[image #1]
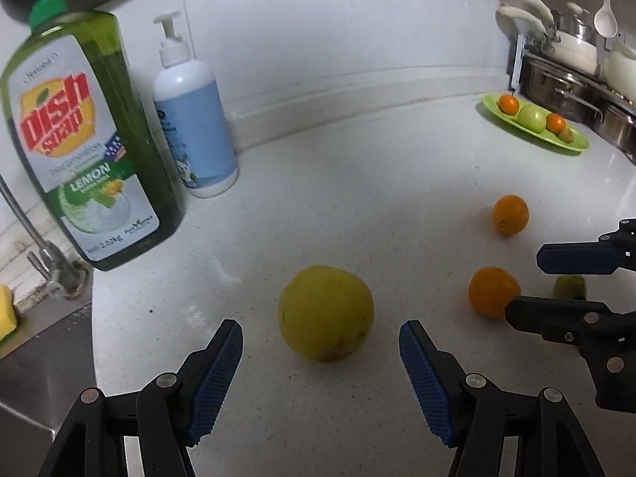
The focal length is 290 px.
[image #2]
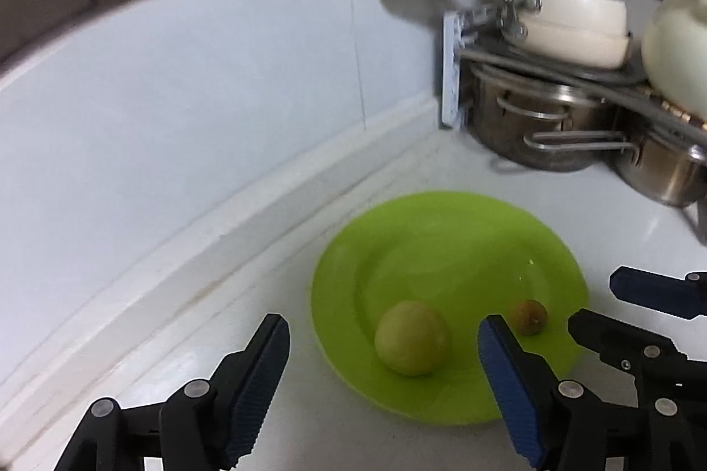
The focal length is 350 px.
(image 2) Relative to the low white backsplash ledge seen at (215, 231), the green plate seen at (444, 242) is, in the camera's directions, 8 inches right, 0 inches down and 1 inch forward.
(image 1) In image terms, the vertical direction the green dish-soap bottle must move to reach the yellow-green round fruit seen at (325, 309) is down.
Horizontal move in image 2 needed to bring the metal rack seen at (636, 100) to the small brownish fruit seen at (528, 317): left.
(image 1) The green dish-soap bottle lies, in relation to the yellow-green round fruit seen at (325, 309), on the left side of it in the image.
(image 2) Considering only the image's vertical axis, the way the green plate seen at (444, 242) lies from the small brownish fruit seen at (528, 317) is up.
